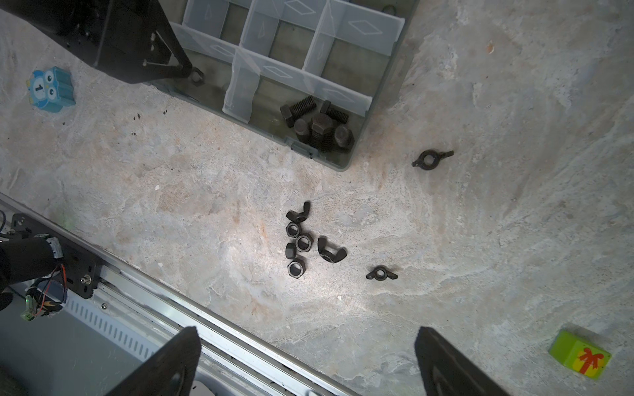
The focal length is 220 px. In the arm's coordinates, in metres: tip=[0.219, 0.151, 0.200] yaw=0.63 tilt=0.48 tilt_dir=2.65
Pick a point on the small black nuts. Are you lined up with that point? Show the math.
Small black nuts: pixel (301, 243)
Going straight down, the gripper lands at: (343, 246)
Error right in the image ≈ -0.054 m
Error up in the image ≈ 0.001 m
Image right, in the arm's axes = (cos(yaw), sin(yaw)) = (cos(0.63), sin(0.63)) = (0.808, 0.589)
Image up, in the arm's axes = (-sin(yaw), cos(yaw)) = (-0.589, 0.808)
Move = error right * image right + error up * image up = -0.054 * (0.808, 0.589) + 0.001 * (-0.589, 0.808) = (-0.044, -0.031) m
Target = tip + move = (0.219, 0.151) + (-0.044, -0.031) = (0.175, 0.120) m
Distance to move = sqrt((-0.044)^2 + (-0.031)^2) = 0.054 m
Lined up (within 0.02 m)? 0.054 >= 0.02, so no
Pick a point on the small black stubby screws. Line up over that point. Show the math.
Small black stubby screws: pixel (319, 126)
Going straight down, the gripper lands at: (343, 246)
Error right in the image ≈ -0.023 m
Error up in the image ≈ 0.127 m
Image right, in the arm's axes = (cos(yaw), sin(yaw)) = (cos(0.63), sin(0.63)) = (0.808, 0.589)
Image up, in the arm's axes = (-sin(yaw), cos(yaw)) = (-0.589, 0.808)
Move = error right * image right + error up * image up = -0.023 * (0.808, 0.589) + 0.127 * (-0.589, 0.808) = (-0.093, 0.089) m
Target = tip + move = (0.219, 0.151) + (-0.093, 0.089) = (0.126, 0.240) m
Distance to move = sqrt((-0.093)^2 + 0.089^2) = 0.129 m
Lined up to begin with (within 0.02 m)? 0.129 >= 0.02, so no
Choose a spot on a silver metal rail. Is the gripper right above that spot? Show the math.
Silver metal rail: pixel (172, 294)
Going straight down, the gripper lands at: (343, 246)
Error right in the image ≈ -0.262 m
Error up in the image ≈ -0.083 m
Image right, in the arm's axes = (cos(yaw), sin(yaw)) = (cos(0.63), sin(0.63)) = (0.808, 0.589)
Image up, in the arm's axes = (-sin(yaw), cos(yaw)) = (-0.589, 0.808)
Move = error right * image right + error up * image up = -0.262 * (0.808, 0.589) + (-0.083) * (-0.589, 0.808) = (-0.163, -0.221) m
Target = tip + move = (0.219, 0.151) + (-0.163, -0.221) = (0.056, -0.070) m
Distance to move = sqrt((-0.163)^2 + (-0.221)^2) = 0.275 m
Lined up (within 0.02 m)? 0.275 >= 0.02, so no
